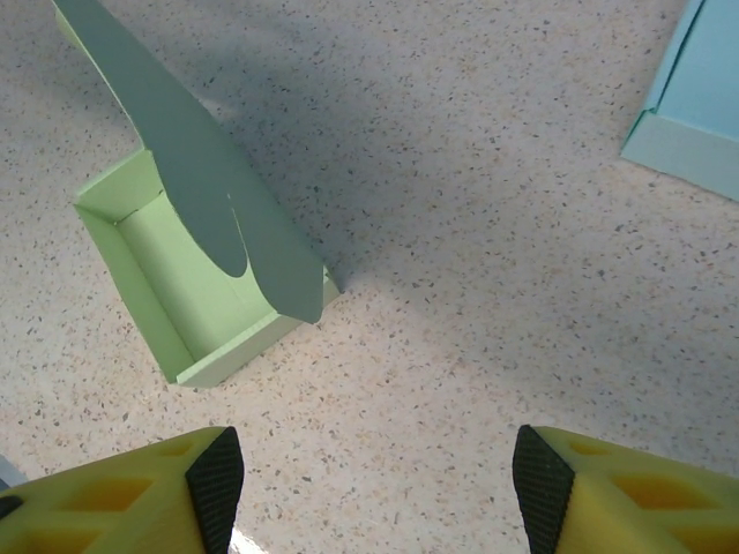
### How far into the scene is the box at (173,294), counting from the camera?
about 30.3 centimeters

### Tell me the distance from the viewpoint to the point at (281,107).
about 33.7 centimeters

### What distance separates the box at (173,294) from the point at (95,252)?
about 7.5 centimeters

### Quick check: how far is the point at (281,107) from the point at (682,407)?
about 32.2 centimeters

